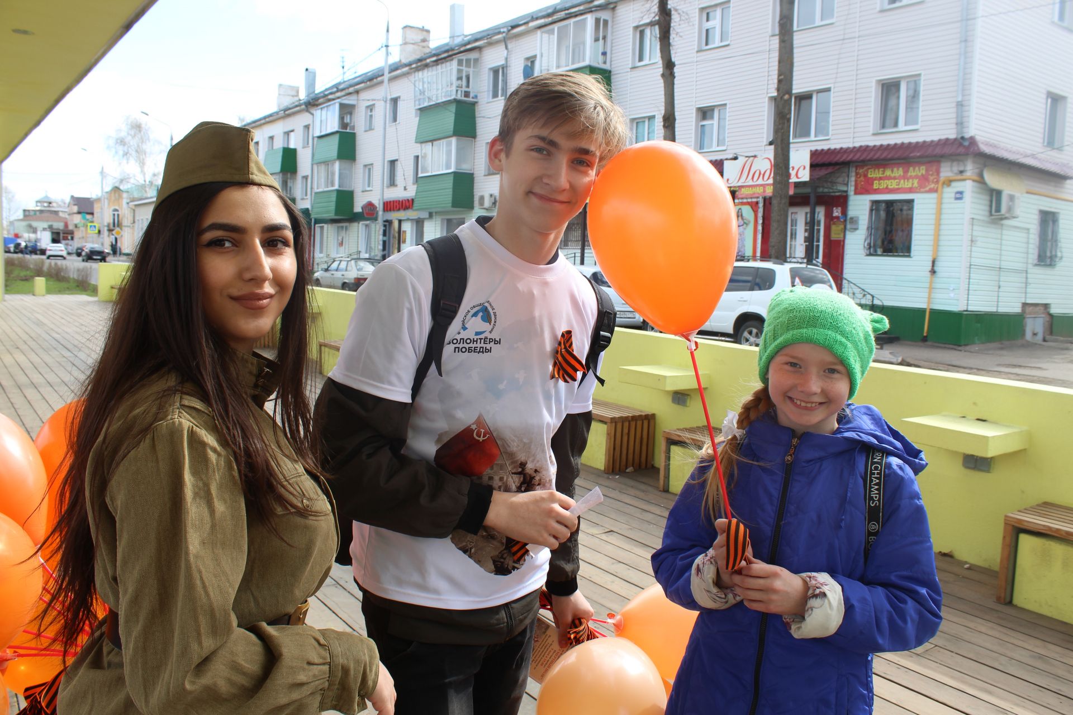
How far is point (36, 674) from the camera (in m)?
2.340
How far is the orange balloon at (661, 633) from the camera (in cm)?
230.5
